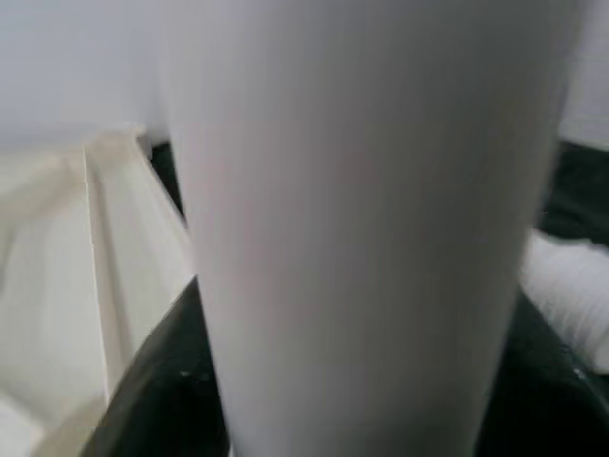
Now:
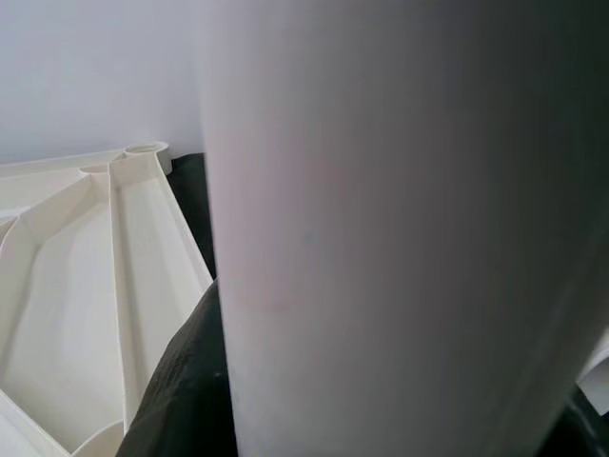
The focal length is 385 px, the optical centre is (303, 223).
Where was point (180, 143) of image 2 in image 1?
[159, 129]
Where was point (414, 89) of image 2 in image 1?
out of view
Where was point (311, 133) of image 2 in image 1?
out of view
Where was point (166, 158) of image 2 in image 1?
[147, 143]
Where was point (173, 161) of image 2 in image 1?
[154, 148]
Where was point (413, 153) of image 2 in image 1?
out of view
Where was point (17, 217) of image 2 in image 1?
out of view
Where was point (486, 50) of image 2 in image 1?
out of view
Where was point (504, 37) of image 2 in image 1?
out of view
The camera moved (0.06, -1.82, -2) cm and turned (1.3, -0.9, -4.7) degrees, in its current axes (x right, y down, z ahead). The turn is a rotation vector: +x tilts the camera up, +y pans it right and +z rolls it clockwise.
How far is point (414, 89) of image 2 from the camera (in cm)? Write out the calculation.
Match in image 1: out of view, so can't triangulate
Depth ≈ 5.2 cm
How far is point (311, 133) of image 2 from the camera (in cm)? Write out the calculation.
Match in image 1: out of view, so can't triangulate
Depth ≈ 5.5 cm
